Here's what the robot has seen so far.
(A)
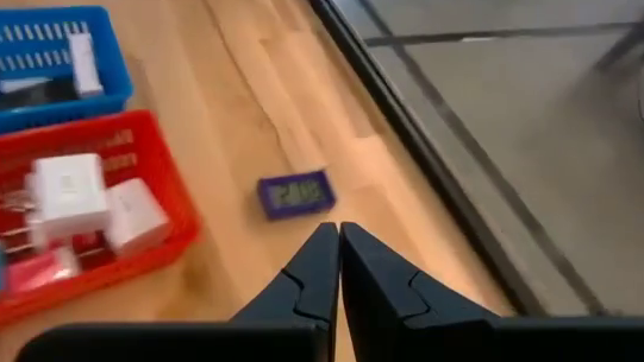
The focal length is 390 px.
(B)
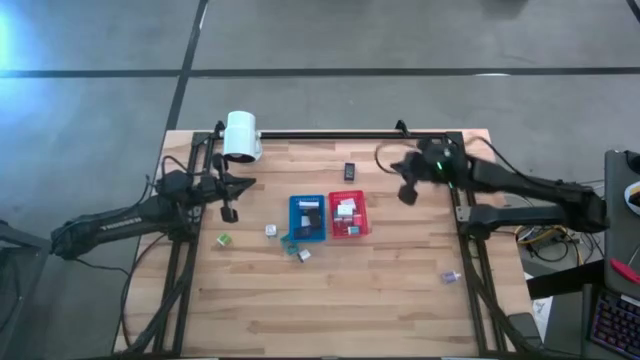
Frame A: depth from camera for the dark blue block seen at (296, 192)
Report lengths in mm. 334 mm.
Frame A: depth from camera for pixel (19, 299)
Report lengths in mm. 211 mm.
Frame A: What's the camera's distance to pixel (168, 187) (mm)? 273 mm.
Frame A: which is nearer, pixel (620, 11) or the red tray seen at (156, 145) The red tray seen at (156, 145).
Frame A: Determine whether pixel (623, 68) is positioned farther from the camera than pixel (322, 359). Yes.
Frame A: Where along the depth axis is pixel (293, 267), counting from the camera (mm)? 77 mm.
